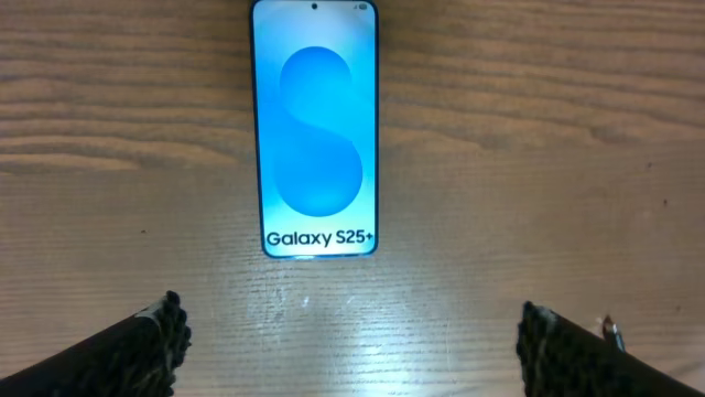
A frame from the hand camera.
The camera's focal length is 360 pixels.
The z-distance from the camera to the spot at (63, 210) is 22.0cm.
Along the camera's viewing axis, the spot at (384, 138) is 23.3cm out.
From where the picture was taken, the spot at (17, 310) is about 22.8cm away.
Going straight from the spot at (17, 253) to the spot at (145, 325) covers 21.4cm.
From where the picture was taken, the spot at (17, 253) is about 22.2cm away.
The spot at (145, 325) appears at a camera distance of 8.2cm.
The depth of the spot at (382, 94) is 22.8cm.
